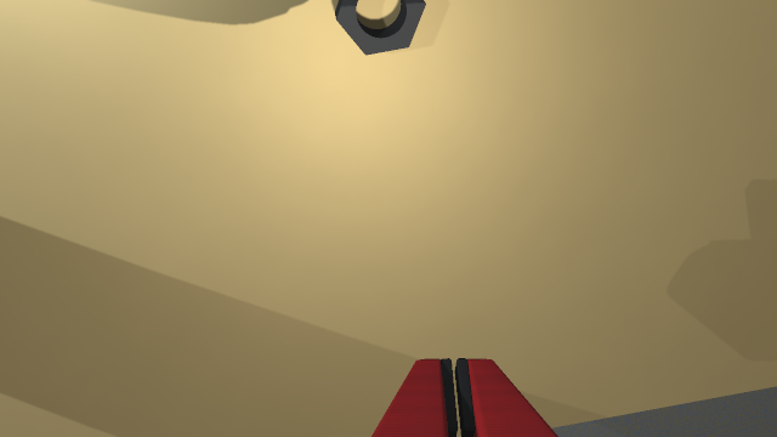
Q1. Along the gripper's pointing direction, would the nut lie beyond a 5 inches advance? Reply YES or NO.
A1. YES

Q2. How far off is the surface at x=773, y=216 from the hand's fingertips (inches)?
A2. 14.8

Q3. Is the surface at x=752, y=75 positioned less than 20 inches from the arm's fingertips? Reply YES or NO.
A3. YES

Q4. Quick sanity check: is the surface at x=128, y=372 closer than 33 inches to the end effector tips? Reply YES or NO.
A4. YES

